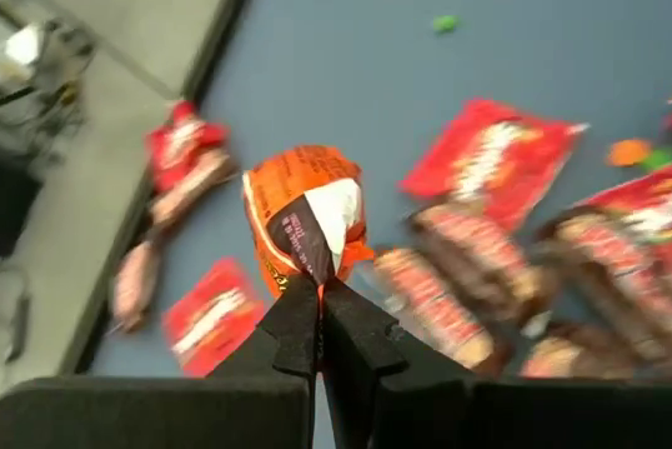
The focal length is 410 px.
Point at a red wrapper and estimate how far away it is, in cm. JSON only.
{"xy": [494, 160], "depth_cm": 24.7}
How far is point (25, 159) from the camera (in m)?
2.211
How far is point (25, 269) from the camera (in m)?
1.955
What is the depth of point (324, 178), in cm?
11.2
